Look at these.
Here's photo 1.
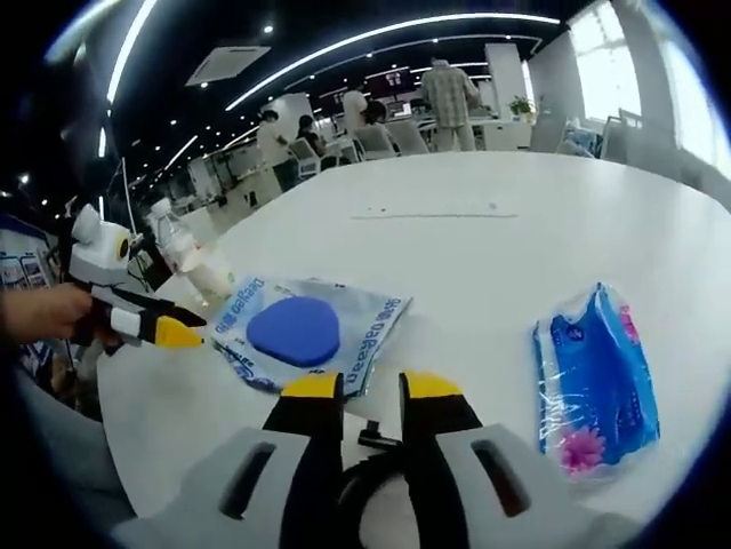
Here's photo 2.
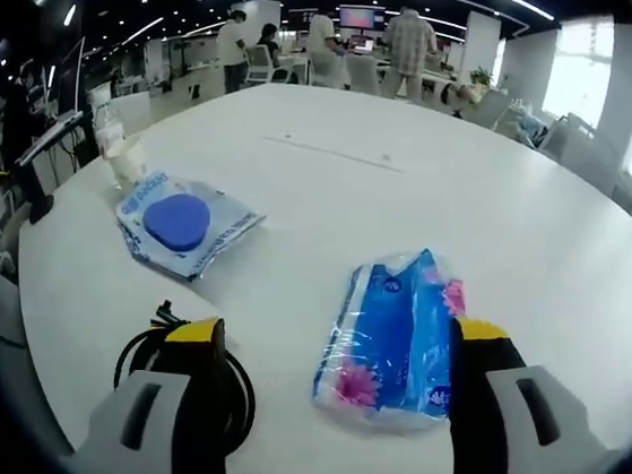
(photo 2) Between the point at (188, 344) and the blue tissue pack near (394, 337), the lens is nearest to the point at (188, 344).
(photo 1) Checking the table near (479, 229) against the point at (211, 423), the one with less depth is the point at (211, 423).
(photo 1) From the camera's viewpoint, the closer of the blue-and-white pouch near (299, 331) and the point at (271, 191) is the blue-and-white pouch near (299, 331).
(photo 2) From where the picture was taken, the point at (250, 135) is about 1.5 feet away.
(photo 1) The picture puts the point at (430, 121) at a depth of 7.6 feet.
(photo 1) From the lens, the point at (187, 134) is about 12.7 feet away.
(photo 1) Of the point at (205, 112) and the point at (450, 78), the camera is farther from the point at (205, 112).
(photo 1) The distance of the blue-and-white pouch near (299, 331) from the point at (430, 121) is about 9.3 feet.
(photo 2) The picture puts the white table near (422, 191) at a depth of 1.1 feet.
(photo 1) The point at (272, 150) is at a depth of 10.1 feet.
